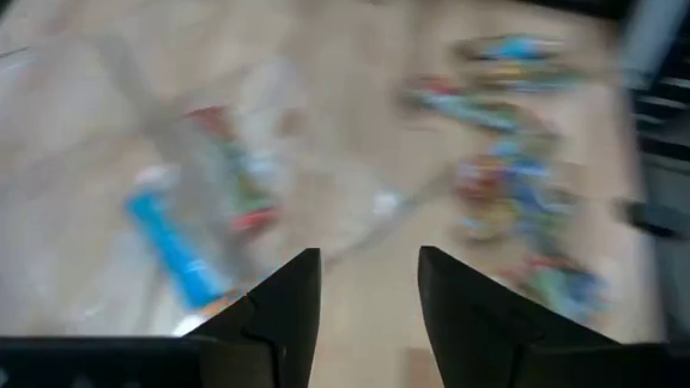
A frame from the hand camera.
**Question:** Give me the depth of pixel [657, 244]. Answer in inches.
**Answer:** Looks like 15.3 in.

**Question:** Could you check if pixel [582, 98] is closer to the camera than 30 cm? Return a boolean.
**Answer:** false

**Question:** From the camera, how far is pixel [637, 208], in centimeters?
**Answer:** Its depth is about 39.4 cm.

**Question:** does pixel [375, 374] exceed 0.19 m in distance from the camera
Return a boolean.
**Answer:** true

